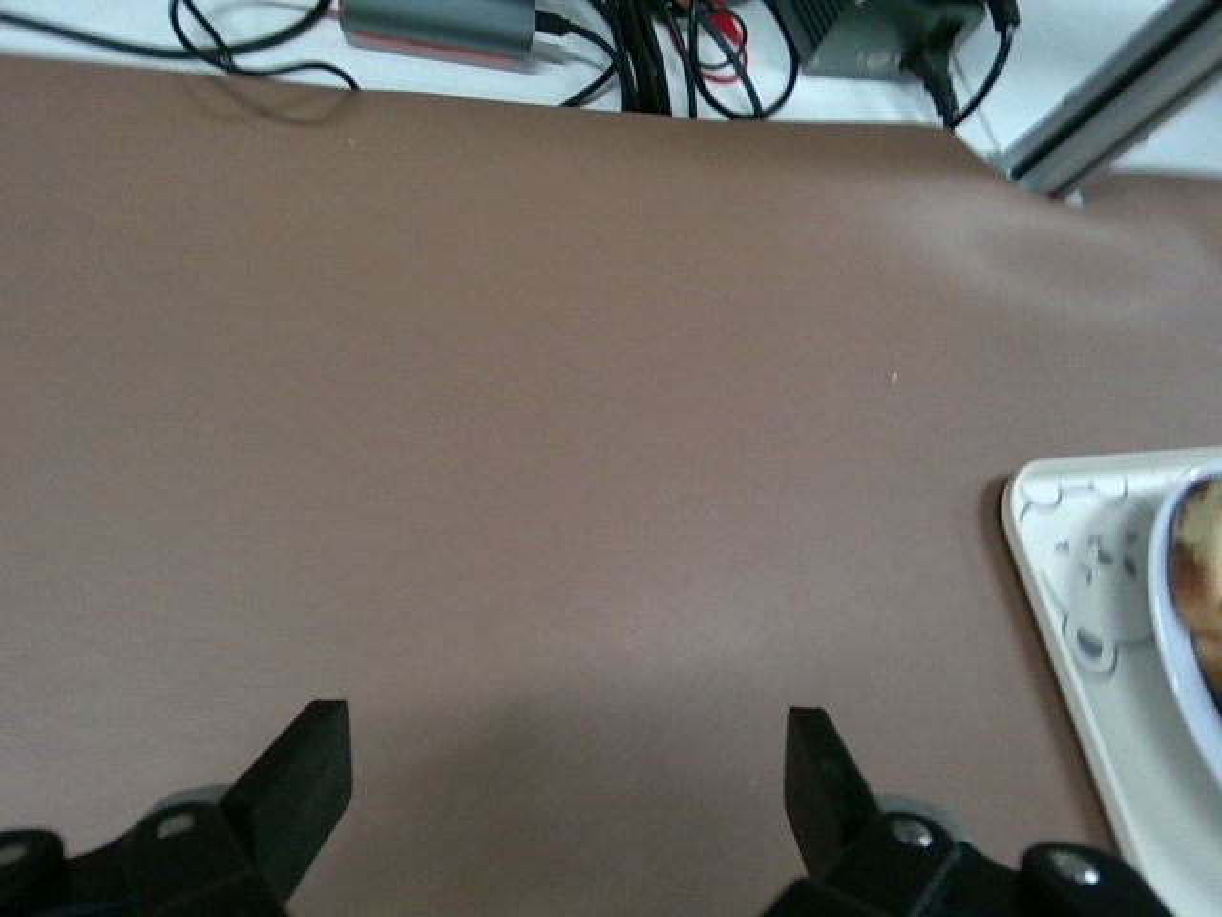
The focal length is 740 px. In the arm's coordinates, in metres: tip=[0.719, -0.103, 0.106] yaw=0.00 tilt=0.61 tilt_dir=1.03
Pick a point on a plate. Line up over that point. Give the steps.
Plate: pixel (1173, 639)
Spot straight below the gripper: (484, 768)
Gap right in the image ≈ 0.318 m
Gap up in the image ≈ 0.053 m
Image right, in the arm's axes = (cos(yaw), sin(yaw)) = (cos(0.00), sin(0.00)) = (1.000, 0.000)
Image up, in the arm's axes = (-sin(yaw), cos(yaw)) = (0.000, 1.000)
Move = gap right · image right + gap up · image up = 0.318 · (1.000, 0.000) + 0.053 · (0.000, 1.000) = (0.318, 0.053) m
New position = tip + move = (0.719, -0.103) + (0.318, 0.053) = (1.037, -0.050) m
Length of the move = √(0.318² + 0.053²) = 0.322 m
Lined up to begin with (within 0.02 m)? 0.322 ≥ 0.02, so no
